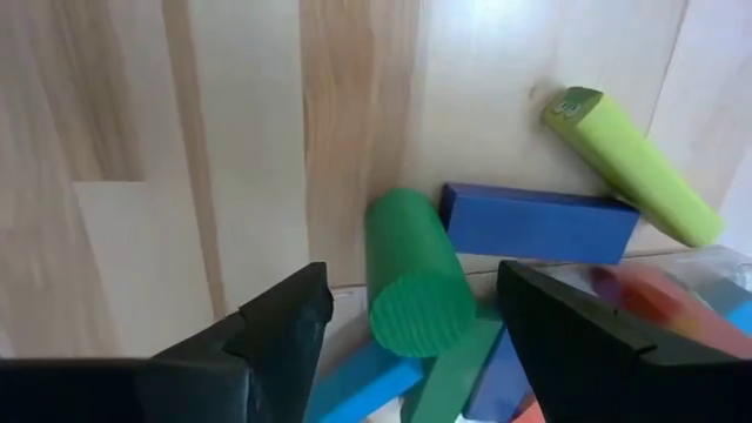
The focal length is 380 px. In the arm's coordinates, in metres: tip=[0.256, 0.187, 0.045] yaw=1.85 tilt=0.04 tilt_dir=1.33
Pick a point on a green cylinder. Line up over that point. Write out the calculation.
Green cylinder: at (409, 273)
Going straight down, the gripper lands at: (420, 278)
Gap right in the picture ≈ -0.004 m
Gap up in the picture ≈ 0.007 m
Picture right, in the arm's axes = (cos(yaw), sin(yaw)) = (cos(1.85), sin(1.85)) = (-0.276, 0.961)
Picture up, in the arm's axes = (-sin(yaw), cos(yaw)) = (-0.961, -0.276)
Move = gap right · picture right + gap up · picture up = -0.004 · (-0.276, 0.961) + 0.007 · (-0.961, -0.276) = (-0.006, -0.006) m
Goal = tip + move = (0.256, 0.187) + (-0.006, -0.006) = (0.250, 0.181) m
Length of the move = √((-0.006)² + (-0.006)²) = 0.008 m
Lined up before moving (within 0.02 m)? 0.008 < 0.02, so yes
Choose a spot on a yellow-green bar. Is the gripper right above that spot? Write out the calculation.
Yellow-green bar: at (633, 167)
Going straight down, the gripper lands at: (420, 278)
Gap right in the picture ≈ 0.075 m
Gap up in the picture ≈ 0.025 m
Picture right, in the arm's axes = (cos(yaw), sin(yaw)) = (cos(1.85), sin(1.85)) = (-0.276, 0.961)
Picture up, in the arm's axes = (-sin(yaw), cos(yaw)) = (-0.961, -0.276)
Move = gap right · picture right + gap up · picture up = 0.075 · (-0.276, 0.961) + 0.025 · (-0.961, -0.276) = (-0.045, 0.065) m
Goal = tip + move = (0.256, 0.187) + (-0.045, 0.065) = (0.211, 0.252) m
Length of the move = √((-0.045)² + 0.065²) = 0.079 m
Lined up (within 0.02 m)? 0.079 ≥ 0.02, so no
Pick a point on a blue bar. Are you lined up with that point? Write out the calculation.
Blue bar: at (535, 223)
Going straight down, the gripper lands at: (420, 278)
Gap right in the picture ≈ 0.048 m
Gap up in the picture ≈ 0.001 m
Picture right, in the arm's axes = (cos(yaw), sin(yaw)) = (cos(1.85), sin(1.85)) = (-0.276, 0.961)
Picture up, in the arm's axes = (-sin(yaw), cos(yaw)) = (-0.961, -0.276)
Move = gap right · picture right + gap up · picture up = 0.048 · (-0.276, 0.961) + 0.001 · (-0.961, -0.276) = (-0.014, 0.046) m
Goal = tip + move = (0.256, 0.187) + (-0.014, 0.046) = (0.242, 0.233) m
Length of the move = √((-0.014)² + 0.046²) = 0.048 m
Lined up (within 0.02 m)? 0.048 ≥ 0.02, so no
